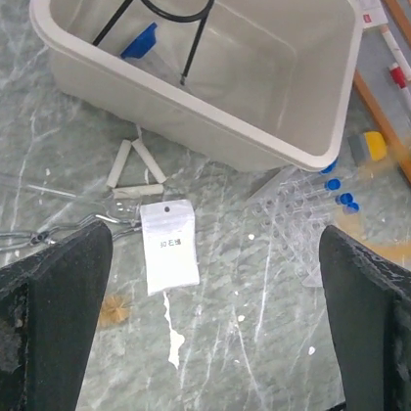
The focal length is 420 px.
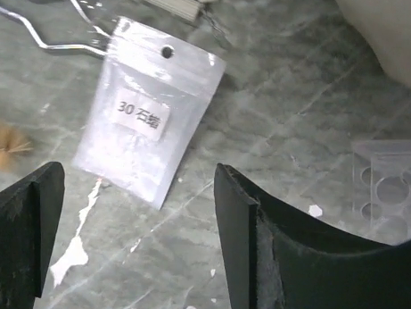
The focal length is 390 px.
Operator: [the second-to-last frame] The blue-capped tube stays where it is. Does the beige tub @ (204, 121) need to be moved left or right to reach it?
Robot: left
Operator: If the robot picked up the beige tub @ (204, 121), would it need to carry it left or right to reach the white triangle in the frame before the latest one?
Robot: left
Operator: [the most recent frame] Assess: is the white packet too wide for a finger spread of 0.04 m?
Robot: Yes
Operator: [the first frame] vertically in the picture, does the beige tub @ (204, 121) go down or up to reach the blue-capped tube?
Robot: up
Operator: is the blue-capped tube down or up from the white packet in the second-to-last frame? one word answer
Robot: up
